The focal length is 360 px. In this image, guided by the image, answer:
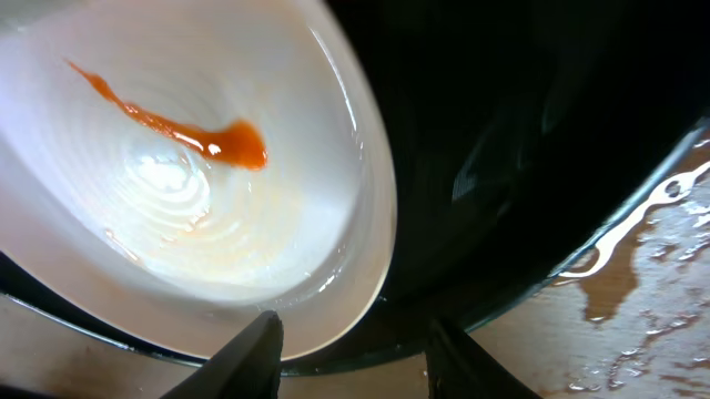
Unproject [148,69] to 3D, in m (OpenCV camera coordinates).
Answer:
(-0.068, -0.043, 0.119)

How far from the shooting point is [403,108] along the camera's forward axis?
0.362 feet

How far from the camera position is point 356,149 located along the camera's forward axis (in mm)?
119

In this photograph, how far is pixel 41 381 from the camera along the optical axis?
1.093 ft

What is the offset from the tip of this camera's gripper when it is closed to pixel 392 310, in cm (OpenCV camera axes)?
(1.8, 1.4, 6.0)

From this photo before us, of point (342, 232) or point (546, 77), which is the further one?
point (342, 232)

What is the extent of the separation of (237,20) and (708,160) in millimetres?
137

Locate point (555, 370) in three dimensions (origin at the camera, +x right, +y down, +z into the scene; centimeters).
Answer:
(8.9, 7.6, 15.6)

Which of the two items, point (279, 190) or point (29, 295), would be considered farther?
point (29, 295)

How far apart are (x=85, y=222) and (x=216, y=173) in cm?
7.4

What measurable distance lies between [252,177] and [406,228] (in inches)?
2.37

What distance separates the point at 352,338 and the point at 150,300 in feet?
0.33

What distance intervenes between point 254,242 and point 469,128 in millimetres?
94

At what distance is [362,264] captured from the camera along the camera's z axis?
0.14 metres

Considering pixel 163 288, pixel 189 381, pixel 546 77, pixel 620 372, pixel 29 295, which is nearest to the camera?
pixel 189 381

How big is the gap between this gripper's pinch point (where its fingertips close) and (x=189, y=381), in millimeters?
44

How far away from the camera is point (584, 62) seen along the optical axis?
0.09 meters

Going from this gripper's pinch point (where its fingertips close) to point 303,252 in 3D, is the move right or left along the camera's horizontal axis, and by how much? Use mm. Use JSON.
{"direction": "left", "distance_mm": 19}

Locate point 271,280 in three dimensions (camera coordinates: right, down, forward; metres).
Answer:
(-0.035, 0.036, 0.157)

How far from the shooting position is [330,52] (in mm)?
106

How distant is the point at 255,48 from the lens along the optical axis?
0.11m

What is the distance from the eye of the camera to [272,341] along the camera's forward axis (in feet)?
0.29

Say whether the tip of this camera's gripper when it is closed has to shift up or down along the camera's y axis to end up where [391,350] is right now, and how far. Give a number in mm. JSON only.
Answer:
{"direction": "down", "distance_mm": 32}

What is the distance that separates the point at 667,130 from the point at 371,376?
6.65 inches

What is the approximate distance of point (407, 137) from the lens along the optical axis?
115 millimetres

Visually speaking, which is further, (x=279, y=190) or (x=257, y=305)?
(x=257, y=305)

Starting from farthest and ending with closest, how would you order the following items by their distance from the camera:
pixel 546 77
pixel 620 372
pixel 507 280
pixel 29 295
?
pixel 29 295, pixel 620 372, pixel 507 280, pixel 546 77
